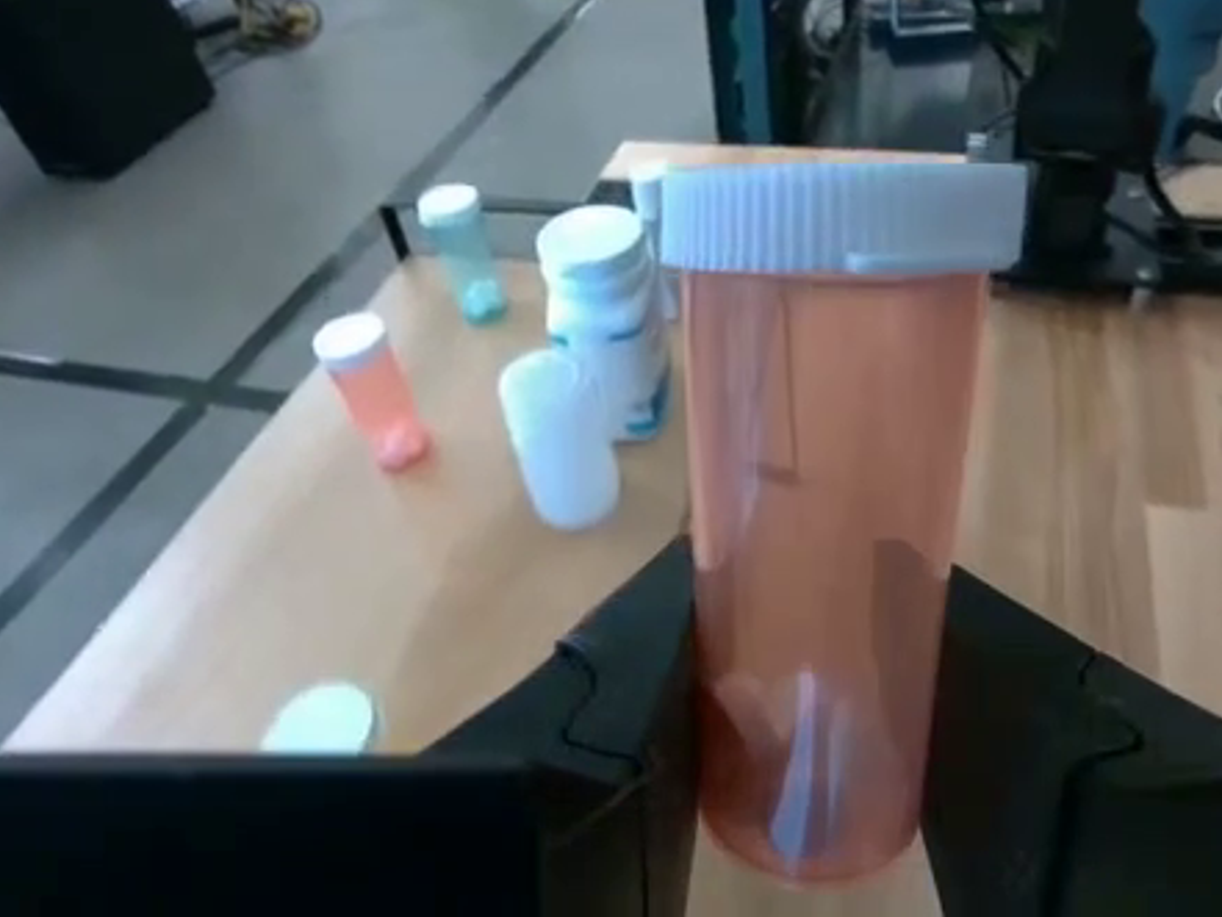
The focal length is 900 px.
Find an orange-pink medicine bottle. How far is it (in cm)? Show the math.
Position in the image: (350, 344)
Opposite edges: (338, 317), (412, 463)
Size in pixels = √((412 - 338)² + (463 - 317)²) = 164 px
True size ≈ 6.4 cm
Distance = focal length · true size / size in pixels = 900 · 6.4 / 164 = 35.1 cm
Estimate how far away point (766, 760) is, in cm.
8.1
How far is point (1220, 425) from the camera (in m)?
0.535
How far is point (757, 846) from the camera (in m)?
0.085
